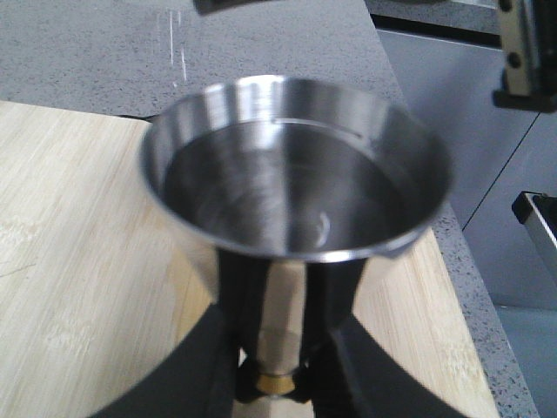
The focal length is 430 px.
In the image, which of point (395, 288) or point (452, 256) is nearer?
point (395, 288)

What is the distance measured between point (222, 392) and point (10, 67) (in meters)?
0.36

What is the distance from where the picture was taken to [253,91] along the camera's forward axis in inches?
3.84

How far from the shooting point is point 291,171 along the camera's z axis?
0.353 ft

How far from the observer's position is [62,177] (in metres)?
0.24

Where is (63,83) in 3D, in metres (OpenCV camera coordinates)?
(-0.170, -0.085, 0.342)

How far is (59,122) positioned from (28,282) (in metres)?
0.12

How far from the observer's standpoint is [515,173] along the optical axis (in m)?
0.94

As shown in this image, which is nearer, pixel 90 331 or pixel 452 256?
pixel 90 331

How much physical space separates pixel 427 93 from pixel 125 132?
2.265 ft

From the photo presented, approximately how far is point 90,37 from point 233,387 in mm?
397

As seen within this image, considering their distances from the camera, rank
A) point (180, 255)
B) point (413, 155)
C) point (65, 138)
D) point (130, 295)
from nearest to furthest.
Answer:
point (413, 155)
point (130, 295)
point (180, 255)
point (65, 138)

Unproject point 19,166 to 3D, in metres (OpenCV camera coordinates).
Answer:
(-0.144, -0.014, 0.241)

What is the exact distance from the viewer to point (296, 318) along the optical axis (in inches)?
2.68

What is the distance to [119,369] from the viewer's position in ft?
0.55

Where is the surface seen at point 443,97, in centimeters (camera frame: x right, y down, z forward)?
(31.7, -18.2, 83.3)

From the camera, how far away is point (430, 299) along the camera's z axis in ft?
0.72

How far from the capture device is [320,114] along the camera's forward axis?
0.347 ft

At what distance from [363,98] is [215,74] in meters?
0.31

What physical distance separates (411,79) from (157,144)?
813 millimetres

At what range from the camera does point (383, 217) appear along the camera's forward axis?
0.303 feet

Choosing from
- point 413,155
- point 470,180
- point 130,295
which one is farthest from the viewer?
point 470,180

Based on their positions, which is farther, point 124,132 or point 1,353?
point 124,132
